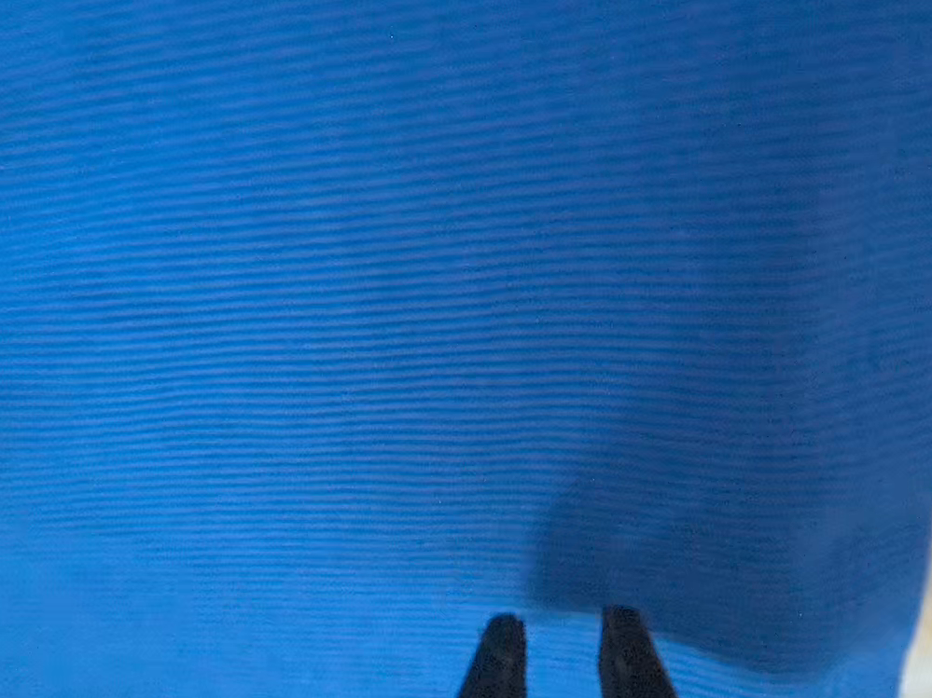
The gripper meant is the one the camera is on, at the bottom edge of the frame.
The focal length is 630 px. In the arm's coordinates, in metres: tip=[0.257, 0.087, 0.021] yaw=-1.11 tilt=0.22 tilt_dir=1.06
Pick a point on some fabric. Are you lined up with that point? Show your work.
Fabric: pixel (323, 183)
Spot straight below the gripper: (559, 609)
Offset right in the picture ≈ -0.031 m
Offset up in the picture ≈ 0.066 m
Picture right, in the arm's axes = (cos(yaw), sin(yaw)) = (cos(-1.11), sin(-1.11)) = (0.445, -0.896)
Picture up, in the arm's axes = (-sin(yaw), cos(yaw)) = (0.896, 0.445)
Move = offset right × picture right + offset up × picture up = -0.031 × (0.445, -0.896) + 0.066 × (0.896, 0.445) = (0.045, 0.057) m
Target = tip + move = (0.257, 0.087) + (0.045, 0.057) = (0.302, 0.144) m
Distance to move = √(0.045² + 0.057²) = 0.073 m
Lined up (within 0.02 m)? 0.073 ≥ 0.02, so no
